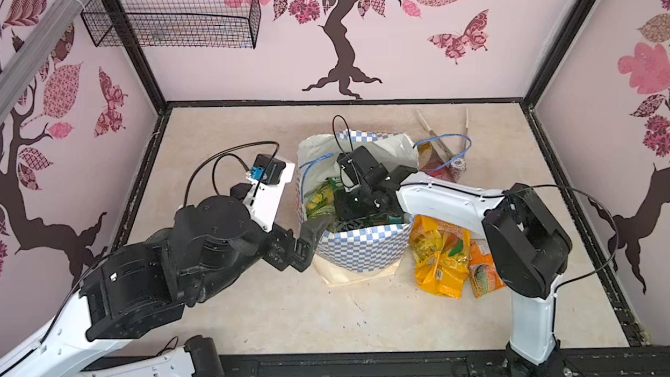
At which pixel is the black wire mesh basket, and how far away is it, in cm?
(182, 1), 95.7 cm
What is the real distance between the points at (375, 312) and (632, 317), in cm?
58.2
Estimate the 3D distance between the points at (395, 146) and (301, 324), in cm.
43.3
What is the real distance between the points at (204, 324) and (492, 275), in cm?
63.0
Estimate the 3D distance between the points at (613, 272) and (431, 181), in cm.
64.4
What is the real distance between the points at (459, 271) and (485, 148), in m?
0.408
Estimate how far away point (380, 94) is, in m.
1.261
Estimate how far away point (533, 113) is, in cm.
126.4
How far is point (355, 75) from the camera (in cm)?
121.3
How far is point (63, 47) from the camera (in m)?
0.836
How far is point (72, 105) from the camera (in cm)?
86.1
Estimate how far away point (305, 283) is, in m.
0.882
